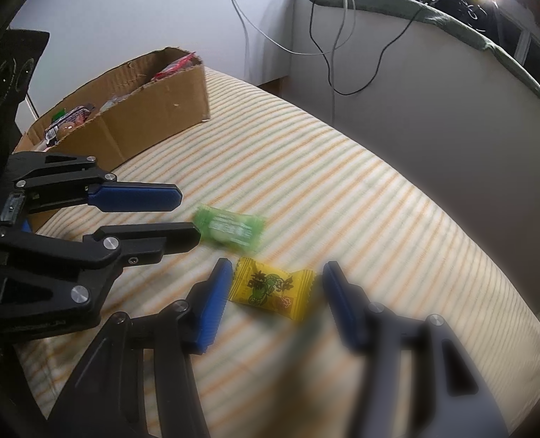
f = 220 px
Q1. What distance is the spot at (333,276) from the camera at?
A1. 10 centimetres

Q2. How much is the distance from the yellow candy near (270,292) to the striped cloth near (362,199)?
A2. 10 centimetres

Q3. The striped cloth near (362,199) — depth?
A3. 15 centimetres

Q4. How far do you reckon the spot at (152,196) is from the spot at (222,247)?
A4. 5 centimetres

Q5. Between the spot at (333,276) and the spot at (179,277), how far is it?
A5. 9 centimetres

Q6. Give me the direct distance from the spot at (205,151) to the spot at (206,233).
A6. 8 centimetres

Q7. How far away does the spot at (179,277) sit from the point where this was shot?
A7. 12 centimetres

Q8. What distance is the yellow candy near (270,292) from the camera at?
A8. 11 centimetres

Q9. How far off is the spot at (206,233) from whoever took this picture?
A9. 13 centimetres

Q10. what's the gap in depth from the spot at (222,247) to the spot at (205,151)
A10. 4 centimetres

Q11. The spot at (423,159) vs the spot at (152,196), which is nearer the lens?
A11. The spot at (152,196)

